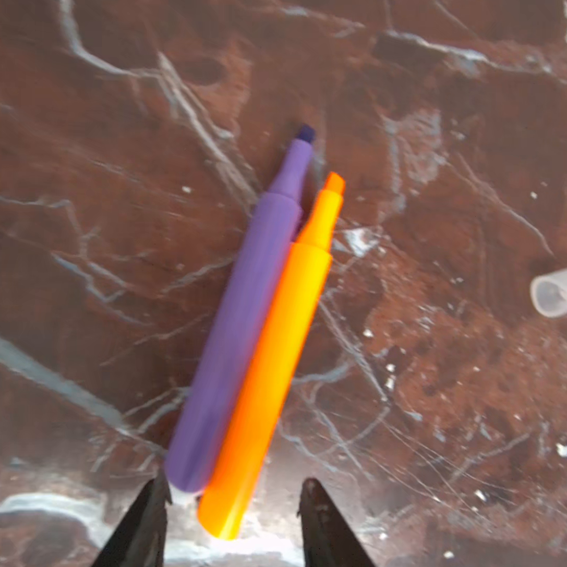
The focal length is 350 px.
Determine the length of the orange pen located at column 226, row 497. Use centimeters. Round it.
12
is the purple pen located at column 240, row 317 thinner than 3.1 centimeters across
Yes.
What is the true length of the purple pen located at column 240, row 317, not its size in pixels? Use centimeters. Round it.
12
